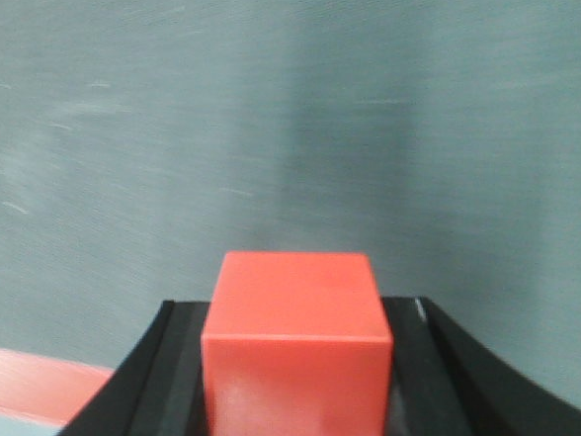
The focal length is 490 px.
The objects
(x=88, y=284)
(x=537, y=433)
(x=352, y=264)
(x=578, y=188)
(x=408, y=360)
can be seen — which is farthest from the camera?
(x=88, y=284)

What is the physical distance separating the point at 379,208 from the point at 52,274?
0.515ft

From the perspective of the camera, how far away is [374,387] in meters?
0.090

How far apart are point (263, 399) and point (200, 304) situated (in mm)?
27

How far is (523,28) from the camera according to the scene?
19.8 cm

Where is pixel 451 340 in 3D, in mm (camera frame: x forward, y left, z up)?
(92, -30, -23)

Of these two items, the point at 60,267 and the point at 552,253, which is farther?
the point at 60,267

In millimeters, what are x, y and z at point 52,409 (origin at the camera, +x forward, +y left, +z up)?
(236, 112, -90)

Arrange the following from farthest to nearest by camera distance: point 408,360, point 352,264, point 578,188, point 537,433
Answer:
point 578,188 → point 352,264 → point 408,360 → point 537,433

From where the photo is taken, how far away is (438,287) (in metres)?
0.206

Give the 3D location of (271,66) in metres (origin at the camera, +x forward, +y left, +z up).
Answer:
(0.215, 0.009, 0.067)

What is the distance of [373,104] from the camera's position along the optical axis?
0.684 ft

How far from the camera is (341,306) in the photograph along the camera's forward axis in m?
0.095

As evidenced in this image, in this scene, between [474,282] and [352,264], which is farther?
[474,282]

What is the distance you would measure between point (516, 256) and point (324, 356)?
0.466ft

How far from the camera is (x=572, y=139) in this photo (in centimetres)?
19.6

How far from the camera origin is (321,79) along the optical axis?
0.212 meters

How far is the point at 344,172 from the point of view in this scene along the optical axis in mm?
211

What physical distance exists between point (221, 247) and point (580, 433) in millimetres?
171

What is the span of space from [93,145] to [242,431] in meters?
0.177

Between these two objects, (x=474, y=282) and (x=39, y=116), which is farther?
(x=39, y=116)

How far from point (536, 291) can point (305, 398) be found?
144 mm

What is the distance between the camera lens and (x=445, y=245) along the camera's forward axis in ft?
0.673
